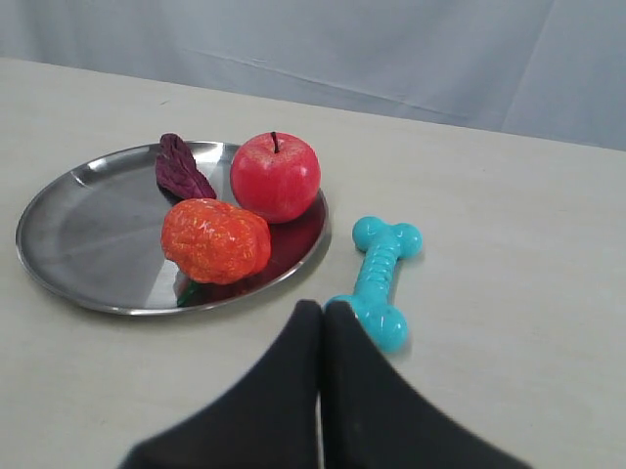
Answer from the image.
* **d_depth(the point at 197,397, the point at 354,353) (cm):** 20.9
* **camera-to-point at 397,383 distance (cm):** 8.0
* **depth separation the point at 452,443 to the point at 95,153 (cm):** 48.3
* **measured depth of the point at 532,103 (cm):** 100.5
